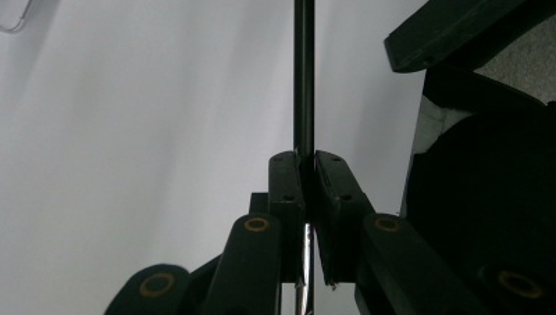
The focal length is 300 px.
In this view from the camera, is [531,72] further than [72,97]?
Yes

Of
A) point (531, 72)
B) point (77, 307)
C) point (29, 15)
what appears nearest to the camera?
point (77, 307)

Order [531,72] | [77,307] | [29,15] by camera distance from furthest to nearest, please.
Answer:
[531,72], [29,15], [77,307]

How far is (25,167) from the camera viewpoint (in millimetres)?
200

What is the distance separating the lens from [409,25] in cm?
11.5

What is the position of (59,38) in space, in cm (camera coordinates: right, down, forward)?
(-15.8, -8.6, 21.4)

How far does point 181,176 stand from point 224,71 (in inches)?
3.27

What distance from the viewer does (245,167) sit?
21.4 cm

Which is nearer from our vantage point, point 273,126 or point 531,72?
point 273,126

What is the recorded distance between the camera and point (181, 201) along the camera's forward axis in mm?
207

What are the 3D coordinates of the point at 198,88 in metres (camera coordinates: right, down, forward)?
(-0.058, -0.050, 0.219)

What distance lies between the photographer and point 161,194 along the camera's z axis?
0.676ft

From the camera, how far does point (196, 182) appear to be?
209 millimetres

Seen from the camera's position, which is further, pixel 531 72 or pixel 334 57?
pixel 531 72

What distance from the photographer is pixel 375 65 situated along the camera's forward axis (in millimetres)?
235

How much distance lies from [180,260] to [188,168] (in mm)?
62

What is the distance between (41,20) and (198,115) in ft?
0.436

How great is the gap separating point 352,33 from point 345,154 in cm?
9.6

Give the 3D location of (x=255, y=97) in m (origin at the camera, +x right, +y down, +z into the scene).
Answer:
(-0.017, -0.044, 0.222)

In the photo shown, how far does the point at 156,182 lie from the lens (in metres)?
0.207

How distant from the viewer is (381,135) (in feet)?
0.747

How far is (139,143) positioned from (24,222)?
0.090 meters

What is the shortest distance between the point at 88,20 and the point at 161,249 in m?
0.174
